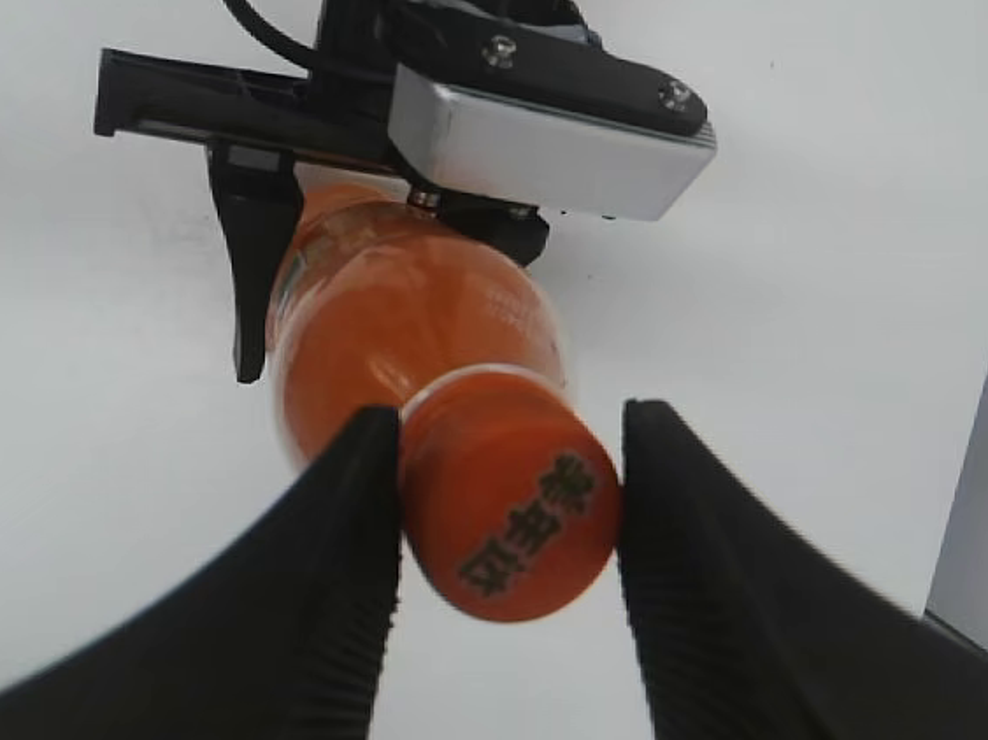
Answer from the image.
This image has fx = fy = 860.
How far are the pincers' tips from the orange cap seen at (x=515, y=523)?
0.5 inches
